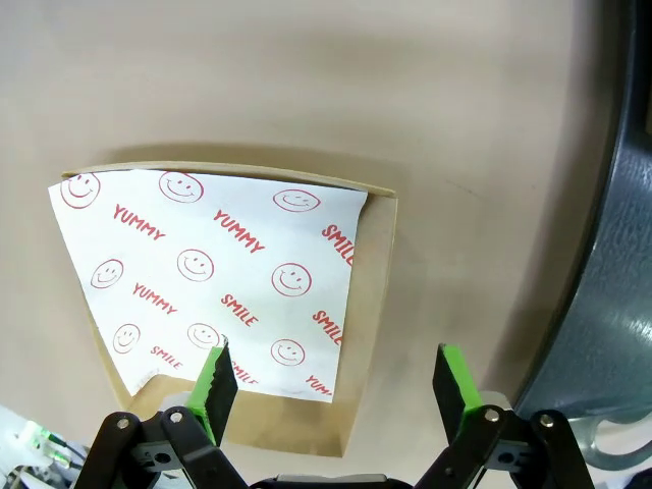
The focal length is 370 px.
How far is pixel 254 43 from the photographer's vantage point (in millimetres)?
124

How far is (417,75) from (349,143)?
0.122 feet

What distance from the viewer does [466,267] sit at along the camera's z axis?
15.8cm

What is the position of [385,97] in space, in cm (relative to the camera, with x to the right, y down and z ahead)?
(2.2, -5.9, 13.1)

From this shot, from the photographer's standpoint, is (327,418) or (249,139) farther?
(327,418)

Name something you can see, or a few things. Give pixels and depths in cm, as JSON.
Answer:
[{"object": "empty paper-lined box", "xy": [220, 274], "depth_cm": 16.6}]

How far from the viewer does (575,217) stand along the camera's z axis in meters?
0.14

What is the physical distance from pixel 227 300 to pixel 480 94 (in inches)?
5.68

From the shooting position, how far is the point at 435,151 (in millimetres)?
138

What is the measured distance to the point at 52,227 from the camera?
0.17m

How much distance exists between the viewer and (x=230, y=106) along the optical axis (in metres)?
0.14

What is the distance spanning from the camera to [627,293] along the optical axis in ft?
0.50

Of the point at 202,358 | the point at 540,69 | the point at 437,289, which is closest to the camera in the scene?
the point at 540,69

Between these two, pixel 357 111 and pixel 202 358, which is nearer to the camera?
pixel 357 111

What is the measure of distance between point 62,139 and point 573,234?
0.821 feet

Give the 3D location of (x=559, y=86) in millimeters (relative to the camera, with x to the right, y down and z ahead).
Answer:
(96, -69, 120)

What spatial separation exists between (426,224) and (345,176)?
39mm

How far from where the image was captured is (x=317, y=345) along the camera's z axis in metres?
0.18
